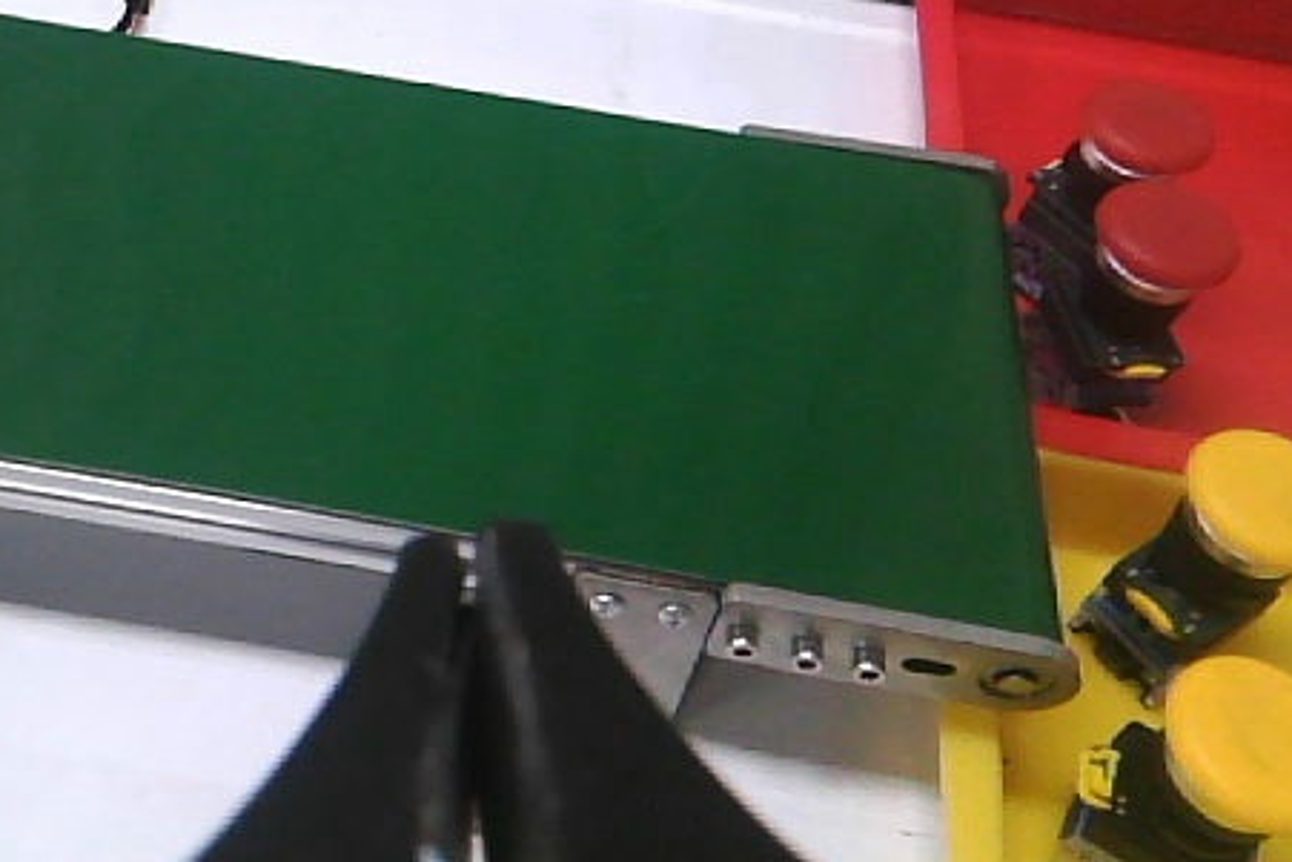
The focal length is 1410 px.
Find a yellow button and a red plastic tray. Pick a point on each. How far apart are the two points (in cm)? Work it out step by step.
Yellow button: at (1261, 760), depth ≈ 28.9 cm
Red plastic tray: at (1038, 15), depth ≈ 56.1 cm
Gap across the image ≈ 20.8 cm
Depth gap = 56.1 − 28.9 = 27.2 cm
Straight-line distance = √(gap across the image² + depth gap²) = √(20.8² + 27.2²) = 34.2 cm
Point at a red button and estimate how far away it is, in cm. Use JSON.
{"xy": [1167, 233], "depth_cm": 38.4}
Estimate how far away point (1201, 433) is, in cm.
43.6
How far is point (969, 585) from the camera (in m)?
0.320
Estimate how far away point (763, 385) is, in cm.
35.4
